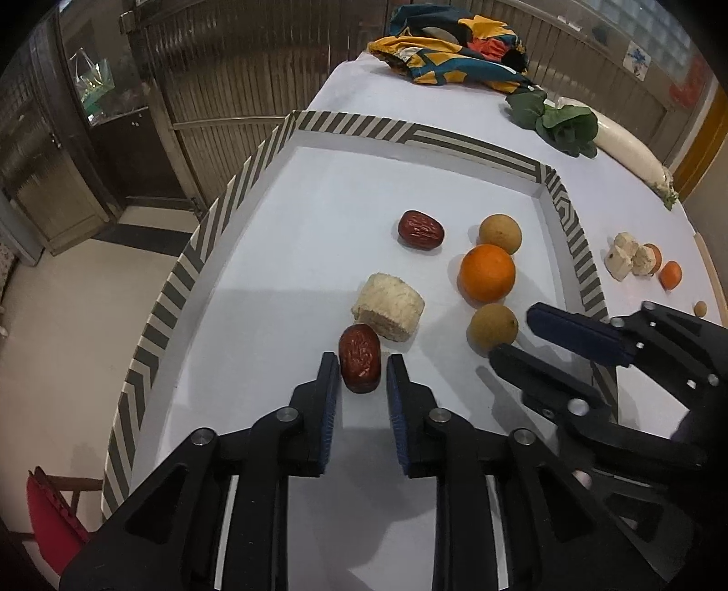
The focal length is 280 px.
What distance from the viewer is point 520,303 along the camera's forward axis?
15.0cm

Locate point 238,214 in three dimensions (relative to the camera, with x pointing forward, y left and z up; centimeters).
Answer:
(15.4, 7.4, 5.0)

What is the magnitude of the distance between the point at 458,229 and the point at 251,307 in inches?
5.37

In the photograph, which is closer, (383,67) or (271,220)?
(271,220)

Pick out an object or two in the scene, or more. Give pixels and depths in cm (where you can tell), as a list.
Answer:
- pale cut chunk (389, 313): 11.4 cm
- colourful cloth (450, 46)
- white radish (631, 149)
- tiny longan (701, 309)

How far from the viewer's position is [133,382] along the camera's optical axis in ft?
0.278

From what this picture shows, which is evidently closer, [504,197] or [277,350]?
[277,350]

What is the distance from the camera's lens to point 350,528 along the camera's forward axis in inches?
3.61

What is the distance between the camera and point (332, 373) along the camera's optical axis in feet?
0.343

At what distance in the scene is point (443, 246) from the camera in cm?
16.6

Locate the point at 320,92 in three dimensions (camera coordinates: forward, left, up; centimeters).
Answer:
(31.6, 5.6, 28.9)

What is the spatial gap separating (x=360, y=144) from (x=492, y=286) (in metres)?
0.152

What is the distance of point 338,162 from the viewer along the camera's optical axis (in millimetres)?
200

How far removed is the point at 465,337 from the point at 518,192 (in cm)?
15.2

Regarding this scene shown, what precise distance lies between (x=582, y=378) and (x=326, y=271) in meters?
0.162

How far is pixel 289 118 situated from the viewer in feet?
0.589

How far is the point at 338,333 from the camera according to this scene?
136 millimetres

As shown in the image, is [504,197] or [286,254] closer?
[286,254]
